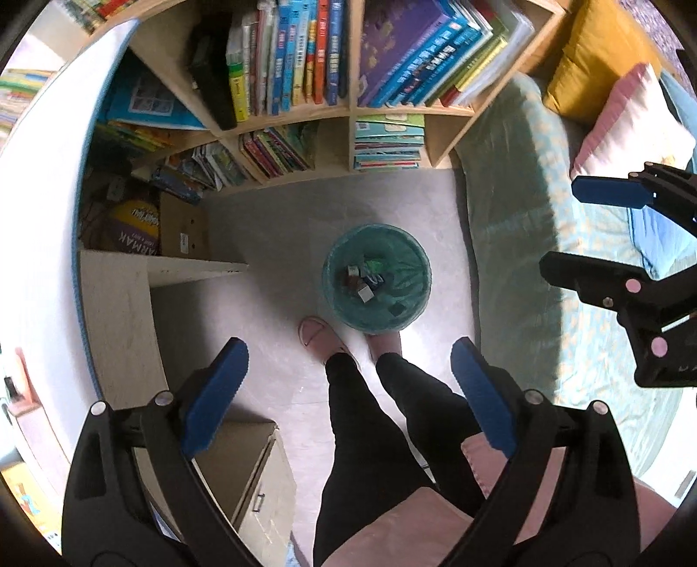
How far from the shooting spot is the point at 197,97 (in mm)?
338

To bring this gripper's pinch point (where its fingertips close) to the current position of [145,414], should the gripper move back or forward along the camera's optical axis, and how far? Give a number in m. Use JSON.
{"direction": "back", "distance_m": 0.076}

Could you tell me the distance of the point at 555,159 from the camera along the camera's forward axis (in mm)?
402

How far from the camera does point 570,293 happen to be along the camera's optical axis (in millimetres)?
411

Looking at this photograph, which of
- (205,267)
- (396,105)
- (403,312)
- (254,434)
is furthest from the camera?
(254,434)

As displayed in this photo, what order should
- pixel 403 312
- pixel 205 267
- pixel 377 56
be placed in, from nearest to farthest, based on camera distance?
1. pixel 377 56
2. pixel 205 267
3. pixel 403 312

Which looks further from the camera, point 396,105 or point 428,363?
point 428,363

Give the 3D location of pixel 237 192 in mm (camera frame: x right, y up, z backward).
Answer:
(-381, 271, -825)

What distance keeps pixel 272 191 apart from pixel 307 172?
0.130 meters

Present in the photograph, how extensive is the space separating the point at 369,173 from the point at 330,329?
0.518 m

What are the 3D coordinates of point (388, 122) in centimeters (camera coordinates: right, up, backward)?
(9.7, 37.8, -60.2)

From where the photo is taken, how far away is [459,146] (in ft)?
2.458

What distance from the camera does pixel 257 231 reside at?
32.62 inches

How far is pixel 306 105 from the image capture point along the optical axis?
0.467m

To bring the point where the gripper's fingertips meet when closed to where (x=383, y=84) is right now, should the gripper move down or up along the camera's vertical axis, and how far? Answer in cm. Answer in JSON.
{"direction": "up", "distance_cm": 37.5}

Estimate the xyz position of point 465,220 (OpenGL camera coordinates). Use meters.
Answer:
(0.393, 0.178, -0.847)

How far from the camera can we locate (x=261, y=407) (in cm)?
82.1

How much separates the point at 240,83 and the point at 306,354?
0.764 m

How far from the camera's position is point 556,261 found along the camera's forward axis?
89mm

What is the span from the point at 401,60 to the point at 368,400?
649mm

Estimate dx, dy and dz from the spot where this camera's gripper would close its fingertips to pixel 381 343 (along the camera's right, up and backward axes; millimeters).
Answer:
(100, -187, -685)

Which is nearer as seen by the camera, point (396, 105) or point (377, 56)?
point (377, 56)

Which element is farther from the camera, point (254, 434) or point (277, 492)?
point (254, 434)

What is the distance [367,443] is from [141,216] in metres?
0.673

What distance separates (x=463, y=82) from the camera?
388 mm

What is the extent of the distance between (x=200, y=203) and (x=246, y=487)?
887 millimetres

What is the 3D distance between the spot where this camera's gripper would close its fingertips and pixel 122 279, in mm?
273
